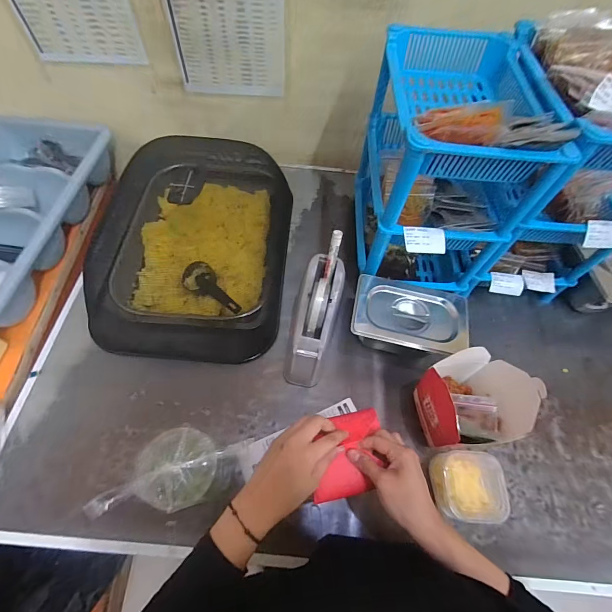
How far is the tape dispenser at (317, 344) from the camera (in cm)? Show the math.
Edges: (325, 256), (290, 384)
Real size ≈ 21.4 cm
Size in pixels = sqrt((325 - 290)^2 + (384 - 256)^2) = 133 px
Focal length ≈ 340 px
Distance = focal length * real size / size in pixels = 340 * 21.4 / 133 = 54.7 cm
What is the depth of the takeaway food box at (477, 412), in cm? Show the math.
Edges: (413, 396), (546, 396)
Real size ≈ 18.5 cm
Size in pixels = 546 - 413 = 133 px
Distance = focal length * real size / size in pixels = 340 * 18.5 / 133 = 47.3 cm
